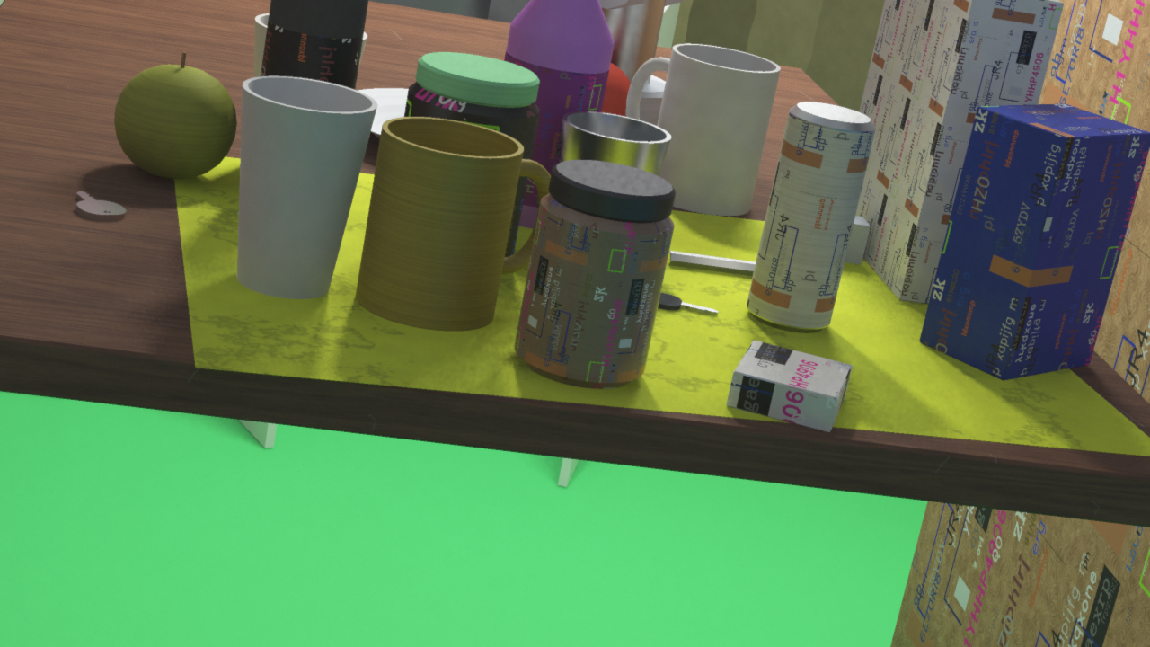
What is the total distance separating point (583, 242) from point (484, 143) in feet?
0.461

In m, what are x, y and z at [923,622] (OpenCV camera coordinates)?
(0.385, 0.330, 2.291)

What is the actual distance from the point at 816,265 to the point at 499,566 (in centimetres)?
162.6

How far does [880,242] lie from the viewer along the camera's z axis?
1.428 metres

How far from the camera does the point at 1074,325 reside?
1.286 m

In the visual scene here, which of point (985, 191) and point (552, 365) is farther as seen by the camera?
point (985, 191)

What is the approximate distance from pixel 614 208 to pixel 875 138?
0.445 meters

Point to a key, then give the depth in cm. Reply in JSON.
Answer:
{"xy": [99, 208], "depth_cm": 123.7}

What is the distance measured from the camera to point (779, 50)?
5.190 m

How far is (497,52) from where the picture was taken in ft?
6.288

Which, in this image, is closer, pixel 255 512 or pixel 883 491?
pixel 883 491

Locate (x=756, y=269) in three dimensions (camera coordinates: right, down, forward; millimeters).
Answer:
(111, -33, 1276)

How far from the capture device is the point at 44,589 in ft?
8.273

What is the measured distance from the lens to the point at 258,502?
286.9cm

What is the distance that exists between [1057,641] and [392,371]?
106.3 centimetres

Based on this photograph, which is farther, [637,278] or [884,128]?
[884,128]

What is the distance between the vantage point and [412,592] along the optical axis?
2.695 metres

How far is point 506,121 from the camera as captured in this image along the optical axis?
1.223 metres
